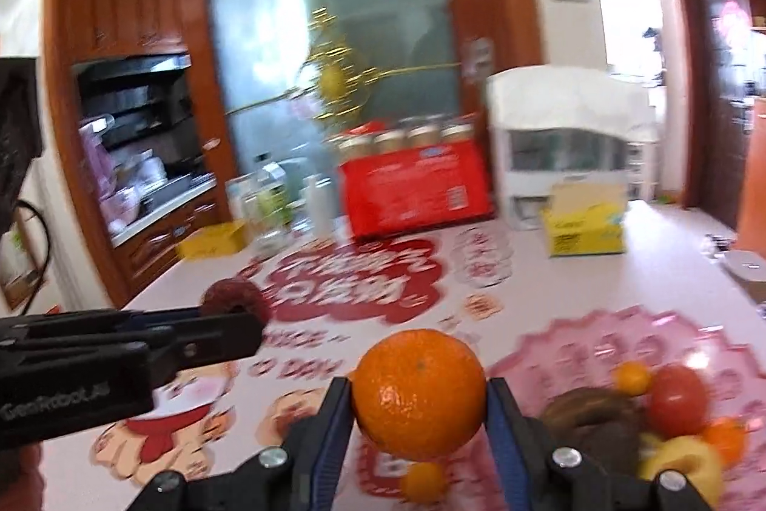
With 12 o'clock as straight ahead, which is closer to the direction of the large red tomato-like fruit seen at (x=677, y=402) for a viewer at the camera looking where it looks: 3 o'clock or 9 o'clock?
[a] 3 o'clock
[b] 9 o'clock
[a] 3 o'clock
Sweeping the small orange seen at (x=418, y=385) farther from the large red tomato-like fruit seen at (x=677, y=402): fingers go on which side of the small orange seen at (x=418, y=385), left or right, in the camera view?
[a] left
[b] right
[b] right
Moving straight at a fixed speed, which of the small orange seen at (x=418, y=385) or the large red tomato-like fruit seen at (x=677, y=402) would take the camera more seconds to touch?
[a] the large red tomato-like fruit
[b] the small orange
[a] the large red tomato-like fruit
